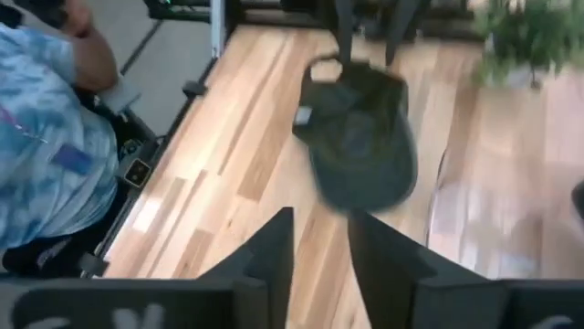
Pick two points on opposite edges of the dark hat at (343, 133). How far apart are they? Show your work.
True size ≈ 17.5 cm
Edge pixels: (302, 139), (408, 124)
Size in pixels = √((408 - 302)² + (139 - 124)²) = 107 px
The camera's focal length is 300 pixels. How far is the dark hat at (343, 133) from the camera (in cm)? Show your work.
Distance = focal length · true size / size in pixels = 300 · 17.5 / 107 = 49.1 cm
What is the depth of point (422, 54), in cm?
56.6
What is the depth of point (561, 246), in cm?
37.7
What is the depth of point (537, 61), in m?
0.408
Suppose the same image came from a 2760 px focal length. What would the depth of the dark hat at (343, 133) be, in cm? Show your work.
Distance = focal length · true size / size in pixels = 2760 · 17.5 / 107 = 451.4 cm
